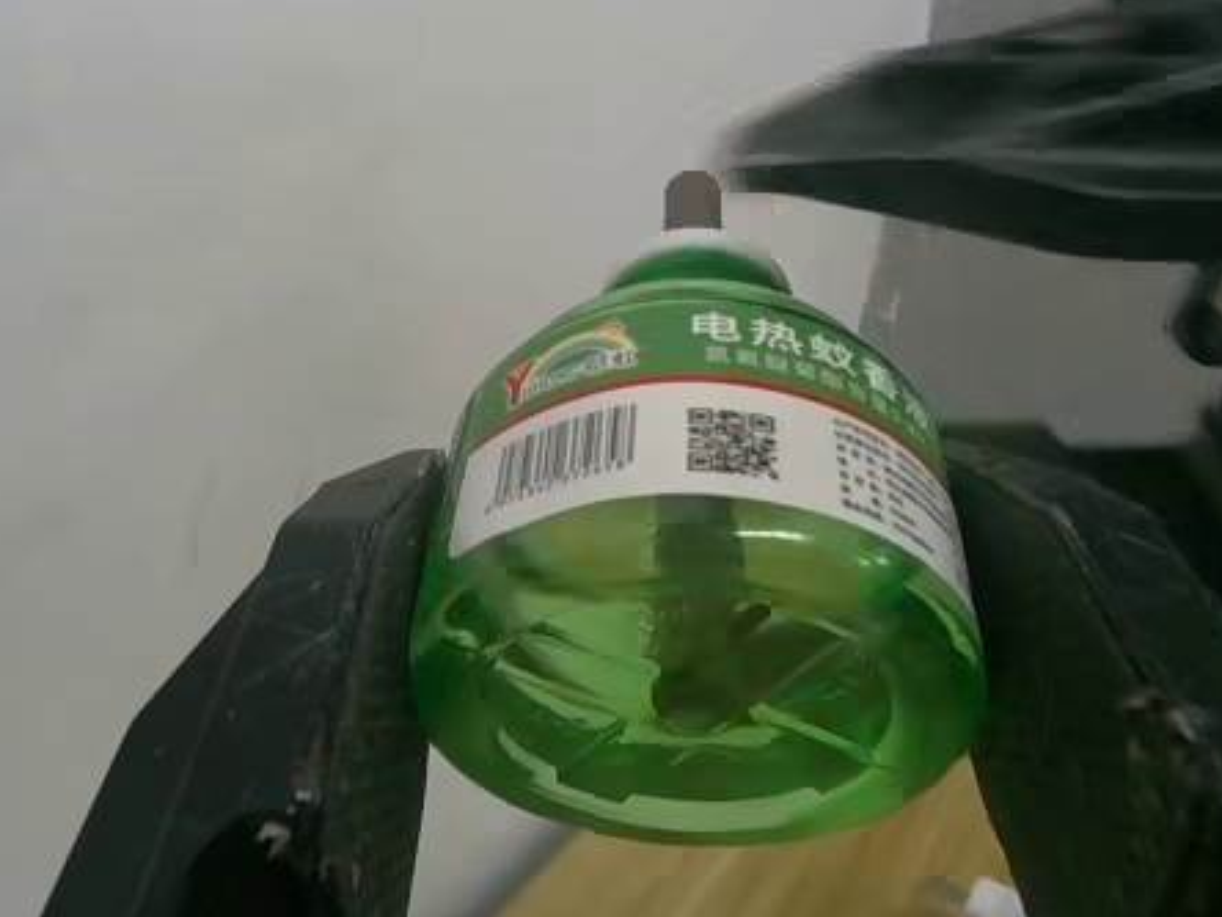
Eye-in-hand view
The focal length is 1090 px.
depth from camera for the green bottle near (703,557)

7.0 centimeters

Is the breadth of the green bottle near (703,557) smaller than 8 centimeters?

yes

